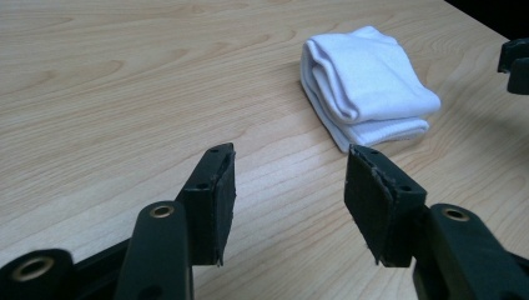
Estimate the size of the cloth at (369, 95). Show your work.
True size ≈ 9.4 cm
Edge pixels: (329, 34), (399, 139)
Size in pixels = √((399 - 329)² + (139 - 34)²) = 126 px
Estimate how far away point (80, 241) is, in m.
0.122
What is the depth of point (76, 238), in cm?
12.3
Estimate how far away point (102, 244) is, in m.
0.124
